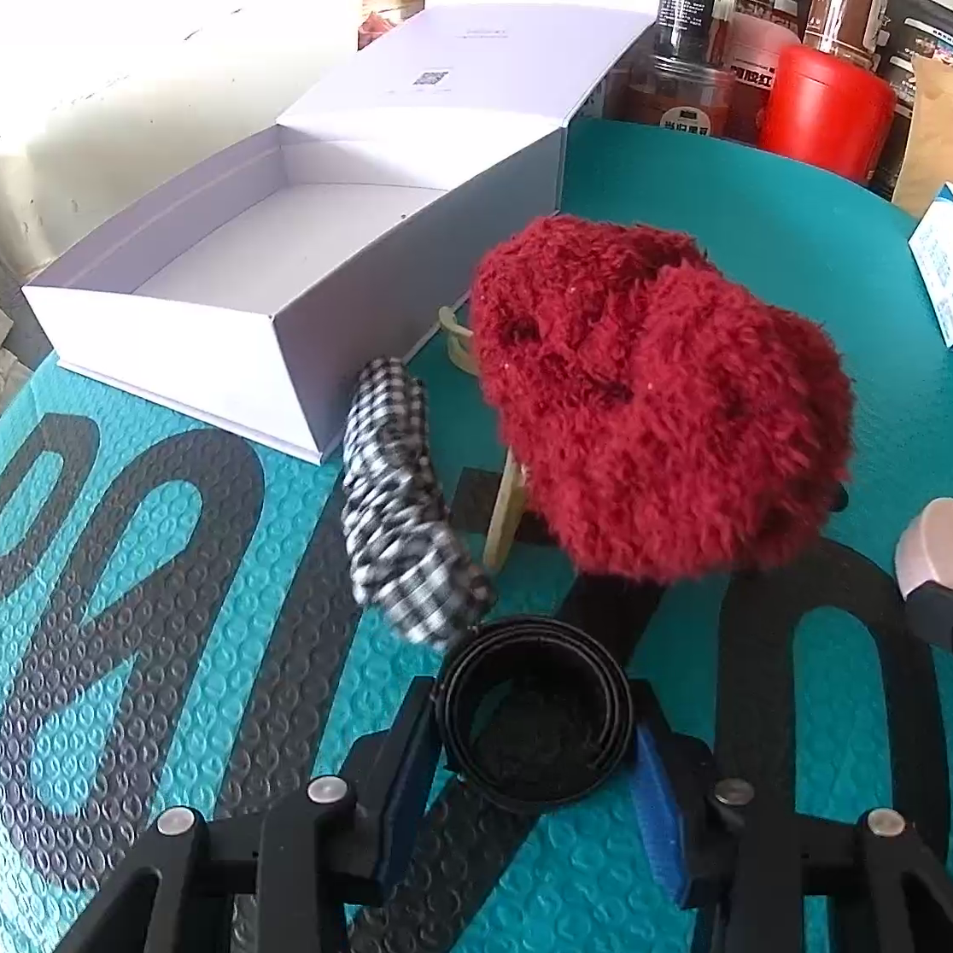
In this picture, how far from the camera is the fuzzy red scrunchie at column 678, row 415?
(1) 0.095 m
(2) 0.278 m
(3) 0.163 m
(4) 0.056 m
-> 1
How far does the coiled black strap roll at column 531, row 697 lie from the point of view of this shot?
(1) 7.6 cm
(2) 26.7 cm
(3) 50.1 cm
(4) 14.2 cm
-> 4
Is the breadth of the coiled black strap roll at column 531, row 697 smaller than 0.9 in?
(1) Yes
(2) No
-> 2
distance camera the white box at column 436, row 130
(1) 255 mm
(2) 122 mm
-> 1
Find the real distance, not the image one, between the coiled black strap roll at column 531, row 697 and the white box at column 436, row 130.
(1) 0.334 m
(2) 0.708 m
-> 1
